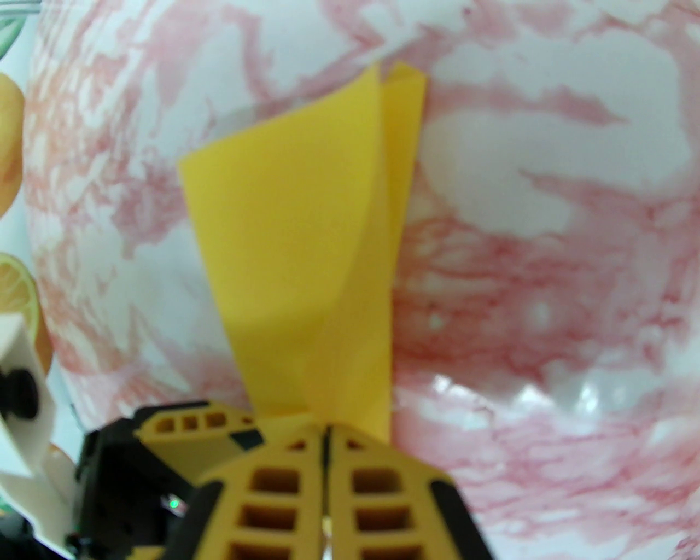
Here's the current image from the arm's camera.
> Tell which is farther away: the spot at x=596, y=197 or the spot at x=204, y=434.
the spot at x=204, y=434
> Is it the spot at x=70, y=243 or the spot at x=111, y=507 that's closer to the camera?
the spot at x=111, y=507
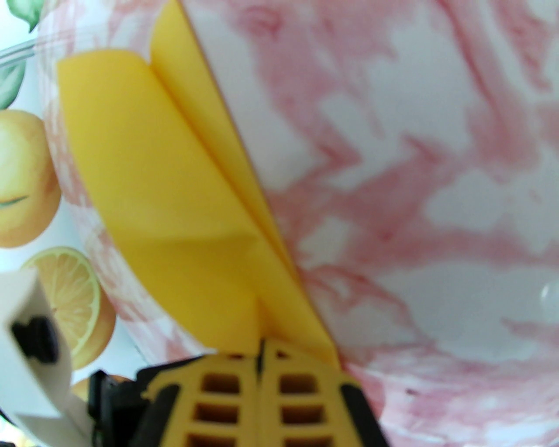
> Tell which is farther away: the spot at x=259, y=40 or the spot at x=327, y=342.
the spot at x=327, y=342
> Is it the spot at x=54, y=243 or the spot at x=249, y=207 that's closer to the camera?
the spot at x=249, y=207
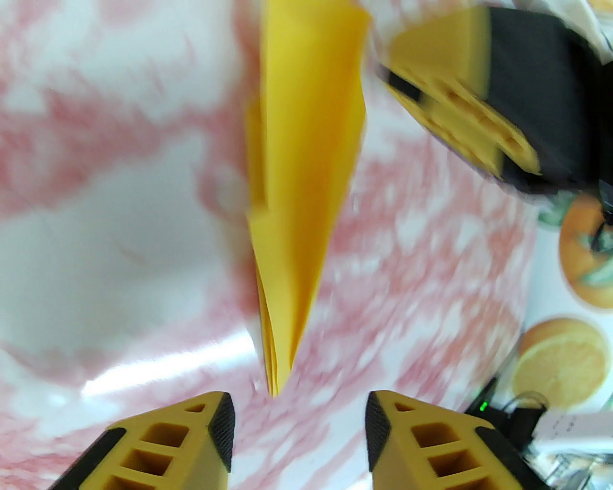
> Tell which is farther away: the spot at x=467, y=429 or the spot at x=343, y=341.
the spot at x=343, y=341
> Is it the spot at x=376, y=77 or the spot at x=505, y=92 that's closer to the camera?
the spot at x=505, y=92
